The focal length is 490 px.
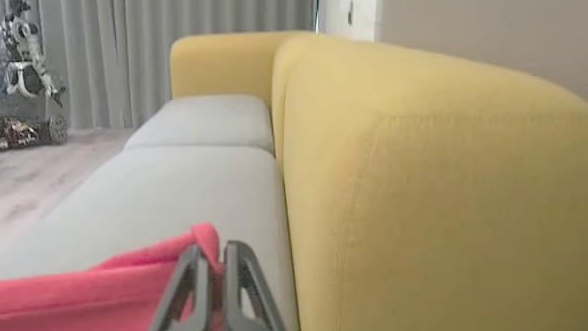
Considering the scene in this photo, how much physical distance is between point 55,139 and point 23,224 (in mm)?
1512

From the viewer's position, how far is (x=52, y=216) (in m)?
1.004

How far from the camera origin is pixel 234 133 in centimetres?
184.3

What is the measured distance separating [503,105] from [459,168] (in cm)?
7.9

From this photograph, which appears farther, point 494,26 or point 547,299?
point 494,26

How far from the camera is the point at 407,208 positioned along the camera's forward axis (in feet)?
1.692

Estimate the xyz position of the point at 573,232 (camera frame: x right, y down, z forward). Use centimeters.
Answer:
(27.1, 6.8, 52.5)

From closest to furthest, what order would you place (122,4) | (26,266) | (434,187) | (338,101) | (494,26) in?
1. (434,187)
2. (338,101)
3. (26,266)
4. (494,26)
5. (122,4)

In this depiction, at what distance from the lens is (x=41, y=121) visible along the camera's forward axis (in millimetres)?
3176

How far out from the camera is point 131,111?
147.09 inches

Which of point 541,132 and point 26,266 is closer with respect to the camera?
point 541,132

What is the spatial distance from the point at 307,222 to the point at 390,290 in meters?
0.166

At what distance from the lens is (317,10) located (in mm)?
3628

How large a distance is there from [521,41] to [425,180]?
1.433ft

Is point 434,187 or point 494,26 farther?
point 494,26

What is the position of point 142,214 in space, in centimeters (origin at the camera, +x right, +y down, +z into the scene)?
(-32.1, 10.3, 101.1)

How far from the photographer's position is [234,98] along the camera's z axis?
2600 millimetres

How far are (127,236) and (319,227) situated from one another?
0.467m

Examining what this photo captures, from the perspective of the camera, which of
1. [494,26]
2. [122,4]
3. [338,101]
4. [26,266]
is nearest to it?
[338,101]

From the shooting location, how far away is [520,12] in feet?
2.774

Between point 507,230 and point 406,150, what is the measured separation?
127 mm

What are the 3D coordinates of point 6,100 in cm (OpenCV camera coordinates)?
(-191.5, -44.9, 309.8)

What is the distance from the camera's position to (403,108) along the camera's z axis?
0.537m
